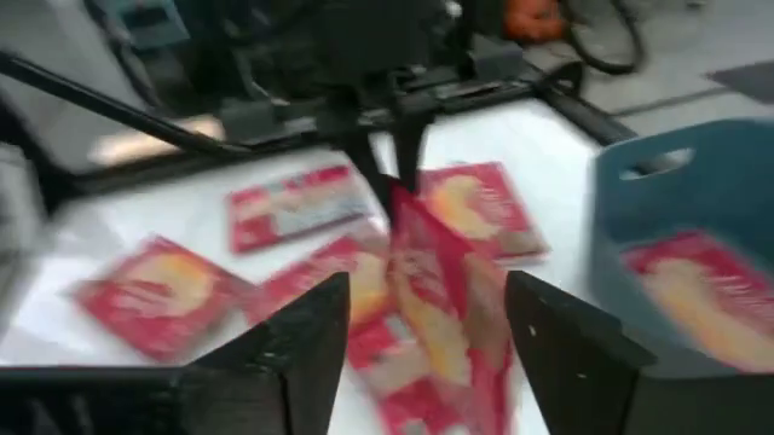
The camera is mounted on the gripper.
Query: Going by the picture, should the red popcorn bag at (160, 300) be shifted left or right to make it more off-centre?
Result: left
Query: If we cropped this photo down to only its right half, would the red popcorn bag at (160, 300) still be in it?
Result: no
